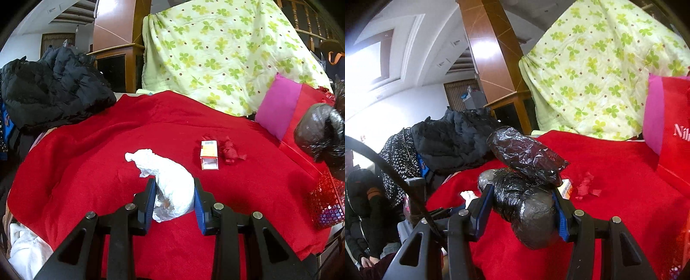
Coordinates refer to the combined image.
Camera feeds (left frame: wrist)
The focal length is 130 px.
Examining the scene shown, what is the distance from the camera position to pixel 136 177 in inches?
12.80

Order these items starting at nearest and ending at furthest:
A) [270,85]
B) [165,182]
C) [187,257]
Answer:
[165,182], [187,257], [270,85]

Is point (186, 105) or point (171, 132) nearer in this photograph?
point (171, 132)

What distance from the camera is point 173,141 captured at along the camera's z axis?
46.8 cm

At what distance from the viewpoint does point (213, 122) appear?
0.622 m

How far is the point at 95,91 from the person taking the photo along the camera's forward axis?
0.423m

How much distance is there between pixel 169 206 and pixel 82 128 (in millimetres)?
486

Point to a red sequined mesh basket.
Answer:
(325, 204)

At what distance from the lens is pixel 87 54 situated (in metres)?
0.701

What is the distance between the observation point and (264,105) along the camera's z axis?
2.059 feet

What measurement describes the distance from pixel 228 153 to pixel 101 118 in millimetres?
519

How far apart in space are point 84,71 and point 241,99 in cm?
100.4

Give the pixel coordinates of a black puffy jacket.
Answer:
(58, 85)

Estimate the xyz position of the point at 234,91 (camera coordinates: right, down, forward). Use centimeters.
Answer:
(47.5, -43.0, 86.2)

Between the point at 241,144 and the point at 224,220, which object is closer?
the point at 224,220

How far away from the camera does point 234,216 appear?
0.213 ft

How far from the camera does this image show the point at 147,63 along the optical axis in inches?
35.83

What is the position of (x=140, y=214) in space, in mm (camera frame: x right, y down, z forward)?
(-20, 41, 72)

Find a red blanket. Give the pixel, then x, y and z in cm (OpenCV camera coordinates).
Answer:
[86,163], at (-26.8, 4.9, 34.6)

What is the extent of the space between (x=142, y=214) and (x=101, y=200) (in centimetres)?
25.0

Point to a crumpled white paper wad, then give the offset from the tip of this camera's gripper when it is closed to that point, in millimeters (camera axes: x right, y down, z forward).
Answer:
(170,183), offset (-1, -7, -29)
